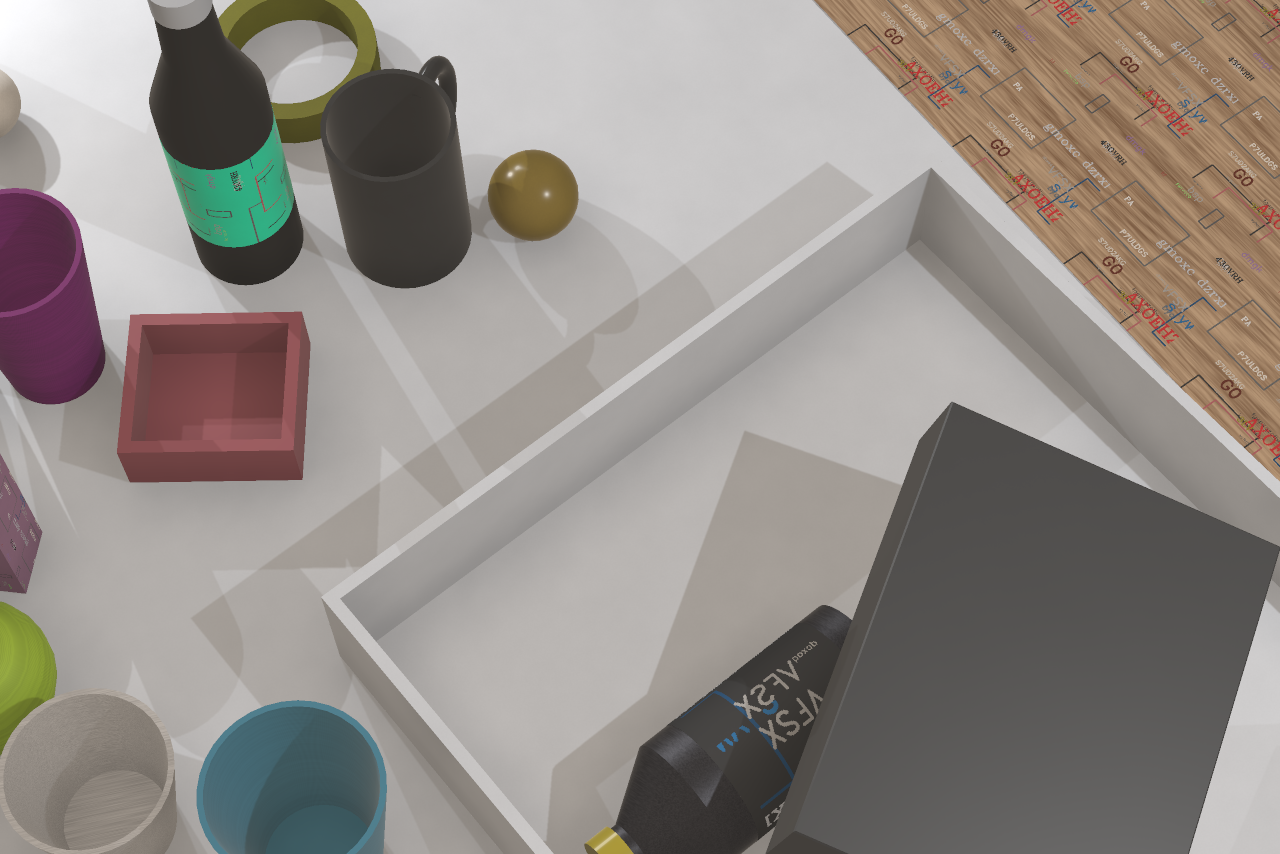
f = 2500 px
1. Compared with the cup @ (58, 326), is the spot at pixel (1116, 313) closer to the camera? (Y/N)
N
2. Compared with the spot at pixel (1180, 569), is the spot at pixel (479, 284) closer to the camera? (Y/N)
N
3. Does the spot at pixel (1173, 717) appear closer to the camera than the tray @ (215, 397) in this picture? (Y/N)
Y
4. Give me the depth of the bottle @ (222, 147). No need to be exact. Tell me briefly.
From the lens, the bottle @ (222, 147) is about 126 centimetres away.
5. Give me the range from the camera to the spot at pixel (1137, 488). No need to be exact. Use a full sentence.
The distance between the camera and the spot at pixel (1137, 488) comes out to 119 centimetres.
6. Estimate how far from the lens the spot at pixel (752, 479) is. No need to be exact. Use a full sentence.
Measured from the camera, the spot at pixel (752, 479) is 132 centimetres away.
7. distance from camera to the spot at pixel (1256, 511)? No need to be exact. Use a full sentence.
The z-distance from the camera to the spot at pixel (1256, 511) is 125 centimetres.
